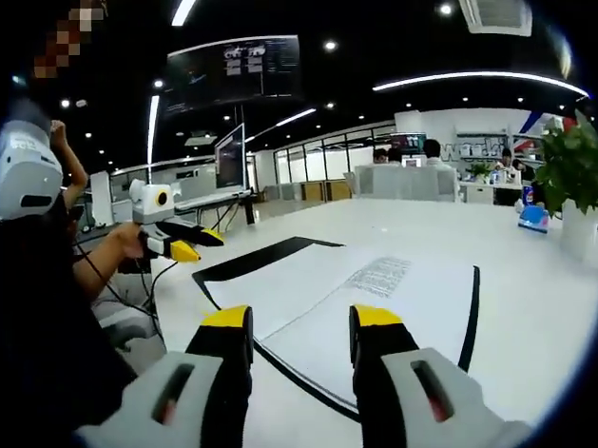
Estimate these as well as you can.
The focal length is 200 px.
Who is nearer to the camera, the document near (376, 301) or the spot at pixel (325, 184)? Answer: the document near (376, 301)
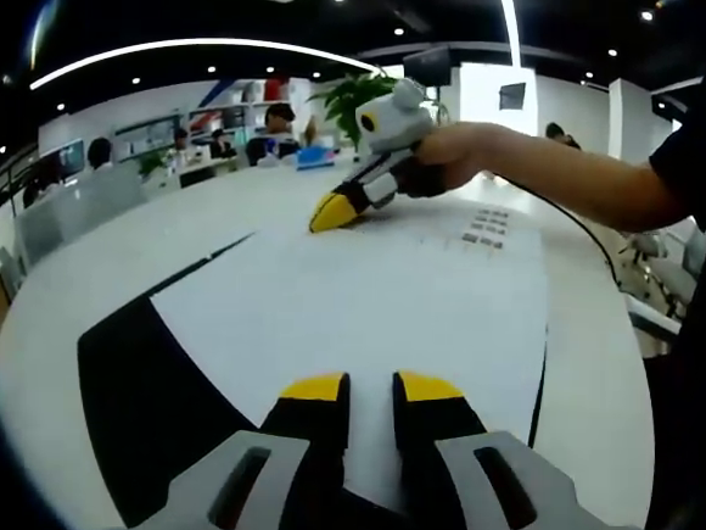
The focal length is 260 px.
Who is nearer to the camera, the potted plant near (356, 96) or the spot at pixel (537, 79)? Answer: the potted plant near (356, 96)
